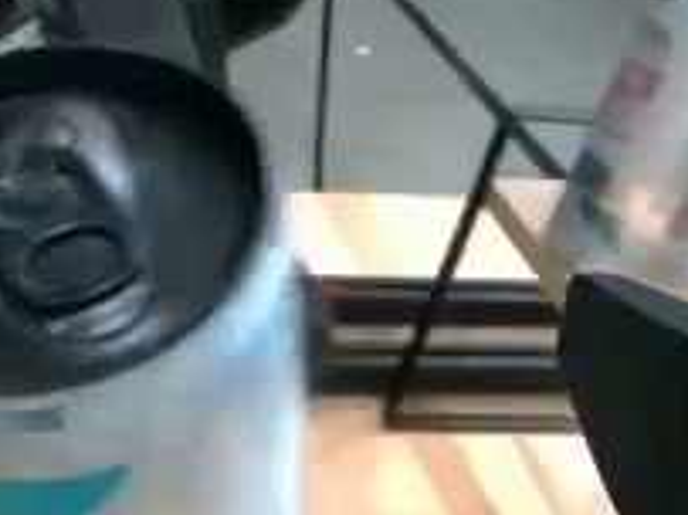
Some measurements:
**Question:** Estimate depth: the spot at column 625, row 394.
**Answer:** It's 10.6 cm away.

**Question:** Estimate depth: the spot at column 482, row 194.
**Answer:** It's 50.3 cm away.

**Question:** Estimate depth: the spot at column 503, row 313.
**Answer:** It's 65.7 cm away.

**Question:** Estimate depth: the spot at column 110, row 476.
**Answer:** It's 12.2 cm away.

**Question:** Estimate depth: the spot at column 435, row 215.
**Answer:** It's 76.3 cm away.

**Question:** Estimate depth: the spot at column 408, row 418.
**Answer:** It's 58.4 cm away.

